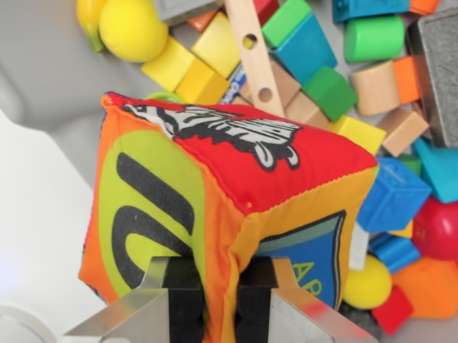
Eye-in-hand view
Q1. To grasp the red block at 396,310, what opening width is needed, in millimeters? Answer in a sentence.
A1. The red block at 396,310 is approximately 47 millimeters in width.

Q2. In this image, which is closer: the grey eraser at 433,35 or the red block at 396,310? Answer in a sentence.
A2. Between the grey eraser at 433,35 and the red block at 396,310, the lens is nearest to the grey eraser.

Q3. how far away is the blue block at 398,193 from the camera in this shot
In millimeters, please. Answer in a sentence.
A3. The blue block at 398,193 sits 340 millimeters from the camera.

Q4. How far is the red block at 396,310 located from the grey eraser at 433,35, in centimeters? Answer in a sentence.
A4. A string stretched from the red block at 396,310 to the grey eraser at 433,35 would measure 31.3 centimeters.

